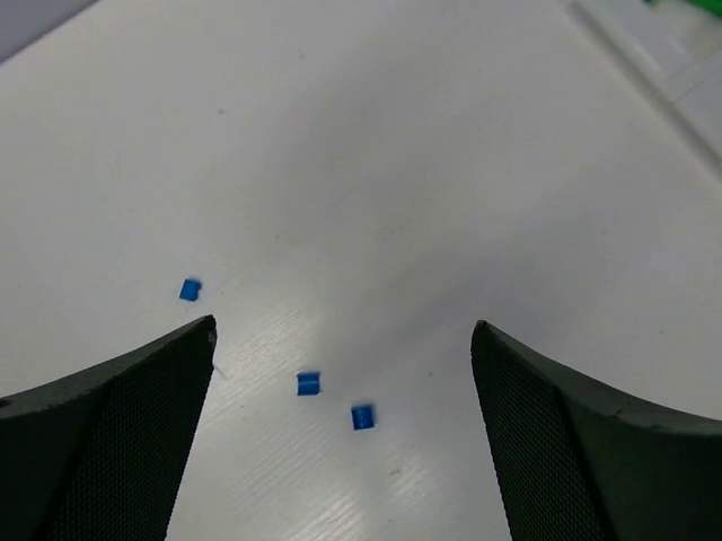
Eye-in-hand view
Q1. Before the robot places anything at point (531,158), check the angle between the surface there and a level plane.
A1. 0°

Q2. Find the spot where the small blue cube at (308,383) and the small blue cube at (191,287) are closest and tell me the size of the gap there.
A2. 9.7 cm

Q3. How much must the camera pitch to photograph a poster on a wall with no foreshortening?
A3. 83°

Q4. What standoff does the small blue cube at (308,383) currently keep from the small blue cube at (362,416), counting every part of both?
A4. 2.7 cm

